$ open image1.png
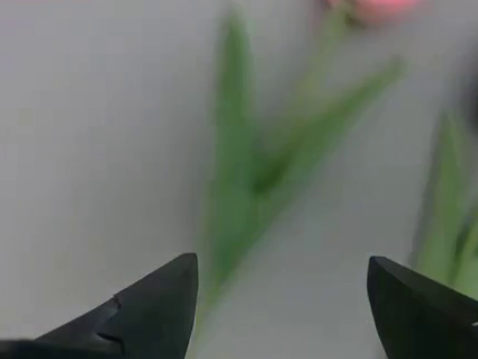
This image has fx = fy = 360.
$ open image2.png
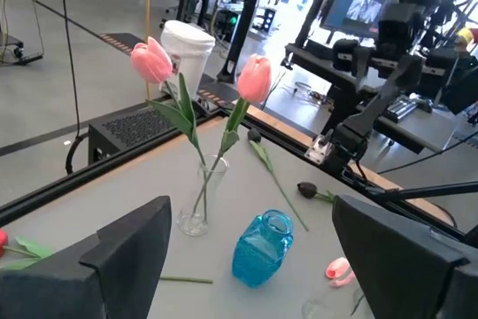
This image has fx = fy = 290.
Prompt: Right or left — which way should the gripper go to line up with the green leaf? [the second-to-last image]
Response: right

